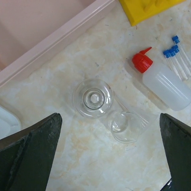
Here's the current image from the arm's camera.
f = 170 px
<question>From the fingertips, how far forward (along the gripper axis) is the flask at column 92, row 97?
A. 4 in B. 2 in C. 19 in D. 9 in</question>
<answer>A. 4 in</answer>
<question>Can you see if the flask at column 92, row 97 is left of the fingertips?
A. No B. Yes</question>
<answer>B. Yes</answer>
